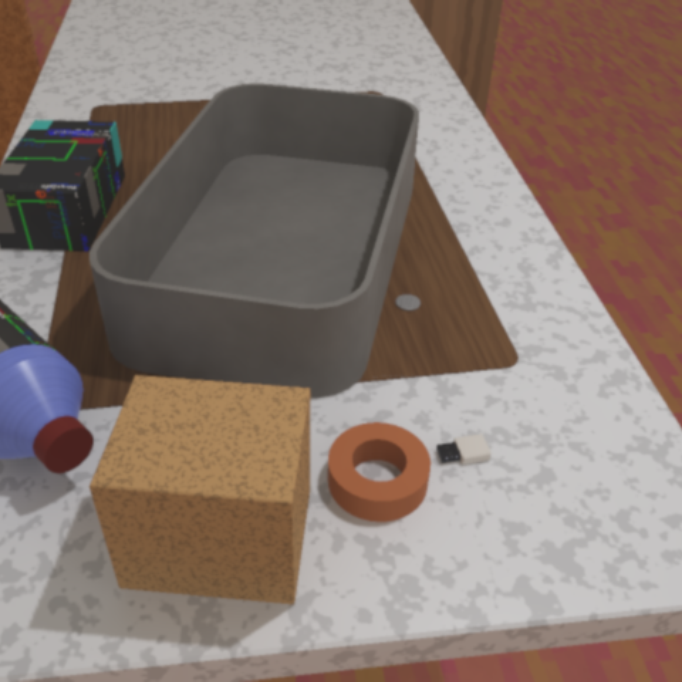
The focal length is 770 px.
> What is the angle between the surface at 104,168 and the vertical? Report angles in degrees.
About 0 deg
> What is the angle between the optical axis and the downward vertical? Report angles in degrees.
About 50 deg
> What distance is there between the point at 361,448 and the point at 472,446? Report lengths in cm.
About 6.9 cm
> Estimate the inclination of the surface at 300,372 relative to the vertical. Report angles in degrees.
About 0 deg
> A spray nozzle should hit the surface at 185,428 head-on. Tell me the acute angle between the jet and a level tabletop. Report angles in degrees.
About 90 deg
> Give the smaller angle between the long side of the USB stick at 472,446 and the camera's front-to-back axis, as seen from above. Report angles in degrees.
About 76 deg
